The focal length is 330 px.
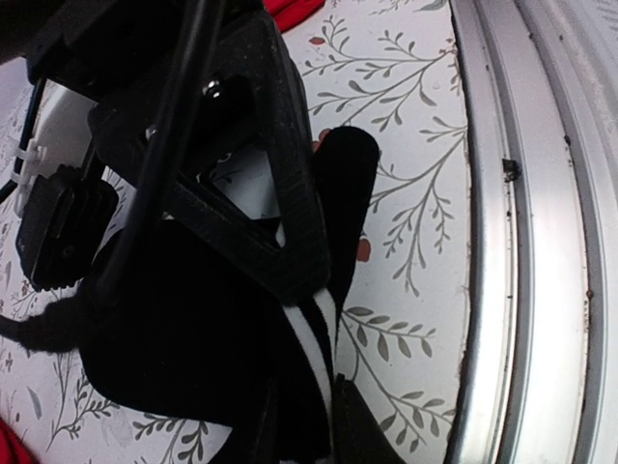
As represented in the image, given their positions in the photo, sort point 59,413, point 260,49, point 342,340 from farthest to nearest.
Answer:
point 59,413
point 342,340
point 260,49

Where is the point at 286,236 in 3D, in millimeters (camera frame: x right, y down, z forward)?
(-5, 2, 87)

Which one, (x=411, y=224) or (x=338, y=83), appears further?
(x=338, y=83)

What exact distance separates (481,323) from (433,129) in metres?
0.077

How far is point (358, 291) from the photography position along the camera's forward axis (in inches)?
4.26

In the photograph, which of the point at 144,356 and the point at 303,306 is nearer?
the point at 303,306

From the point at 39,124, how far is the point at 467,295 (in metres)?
0.165

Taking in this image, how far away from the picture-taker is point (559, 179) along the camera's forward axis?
0.098 m

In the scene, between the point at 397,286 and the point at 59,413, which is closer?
the point at 397,286

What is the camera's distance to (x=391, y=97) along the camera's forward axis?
0.136 m

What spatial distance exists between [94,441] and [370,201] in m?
0.171

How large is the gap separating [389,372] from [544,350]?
0.051 meters

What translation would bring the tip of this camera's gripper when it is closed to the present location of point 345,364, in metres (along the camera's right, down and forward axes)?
(0.012, -0.007, 0.006)

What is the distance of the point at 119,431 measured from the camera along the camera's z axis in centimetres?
11.3

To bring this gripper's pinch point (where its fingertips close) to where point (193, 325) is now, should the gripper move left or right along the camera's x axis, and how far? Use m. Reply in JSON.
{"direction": "left", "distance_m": 0.044}

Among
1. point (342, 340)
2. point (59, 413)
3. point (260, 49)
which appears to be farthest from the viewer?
point (59, 413)

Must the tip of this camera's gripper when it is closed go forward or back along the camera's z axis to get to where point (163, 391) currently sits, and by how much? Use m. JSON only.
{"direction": "forward", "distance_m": 0.018}

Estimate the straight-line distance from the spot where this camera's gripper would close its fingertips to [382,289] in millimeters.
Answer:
42

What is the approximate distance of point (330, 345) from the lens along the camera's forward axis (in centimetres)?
9.2

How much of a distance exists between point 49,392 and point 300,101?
7.97 inches

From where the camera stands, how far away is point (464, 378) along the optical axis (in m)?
0.087

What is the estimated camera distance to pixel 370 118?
134mm

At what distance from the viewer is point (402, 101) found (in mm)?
133

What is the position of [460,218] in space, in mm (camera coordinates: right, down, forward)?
(54, -3, 106)

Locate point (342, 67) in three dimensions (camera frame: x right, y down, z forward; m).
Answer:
(0.018, -0.081, 0.153)

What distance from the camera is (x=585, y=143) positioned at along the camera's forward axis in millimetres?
98

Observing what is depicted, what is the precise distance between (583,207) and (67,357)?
25.1 cm
